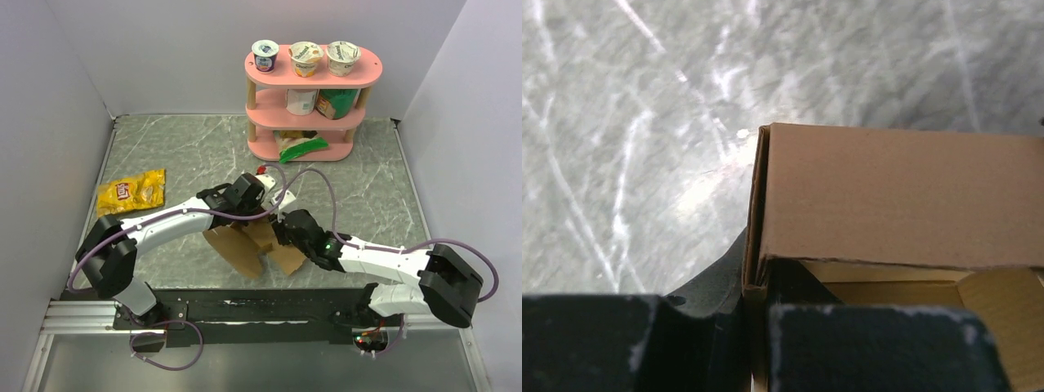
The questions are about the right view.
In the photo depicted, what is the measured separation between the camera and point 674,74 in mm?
240

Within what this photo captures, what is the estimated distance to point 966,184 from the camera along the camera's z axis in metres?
0.108

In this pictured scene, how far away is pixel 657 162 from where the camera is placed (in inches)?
10.03

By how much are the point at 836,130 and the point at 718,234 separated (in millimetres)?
159

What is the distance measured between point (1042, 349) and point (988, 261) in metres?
0.096

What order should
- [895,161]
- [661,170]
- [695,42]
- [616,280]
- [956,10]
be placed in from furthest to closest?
[616,280], [661,170], [695,42], [956,10], [895,161]

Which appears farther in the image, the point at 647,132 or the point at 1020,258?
the point at 647,132

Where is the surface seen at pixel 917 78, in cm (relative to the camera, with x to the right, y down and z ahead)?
(8.0, -7.1, 21.4)

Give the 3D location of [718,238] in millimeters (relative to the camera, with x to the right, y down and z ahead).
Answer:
(-46, 30, 258)

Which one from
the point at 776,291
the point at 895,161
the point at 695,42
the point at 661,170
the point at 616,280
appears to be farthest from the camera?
the point at 616,280

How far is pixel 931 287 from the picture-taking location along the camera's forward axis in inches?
7.67

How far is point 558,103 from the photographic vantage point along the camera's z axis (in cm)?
25.9

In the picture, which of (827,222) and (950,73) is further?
(950,73)

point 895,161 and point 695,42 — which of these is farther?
point 695,42

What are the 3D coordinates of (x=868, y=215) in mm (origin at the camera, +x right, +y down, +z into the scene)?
(23, 5, 95)

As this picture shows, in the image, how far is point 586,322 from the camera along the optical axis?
0.033m

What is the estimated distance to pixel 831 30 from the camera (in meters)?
0.217

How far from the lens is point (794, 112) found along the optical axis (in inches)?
9.10

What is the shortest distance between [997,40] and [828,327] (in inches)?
9.07

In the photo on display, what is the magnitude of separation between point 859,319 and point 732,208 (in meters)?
0.223

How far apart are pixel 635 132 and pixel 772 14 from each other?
4.86 inches

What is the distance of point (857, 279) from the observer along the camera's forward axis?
18.7 centimetres

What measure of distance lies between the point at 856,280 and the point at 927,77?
127mm
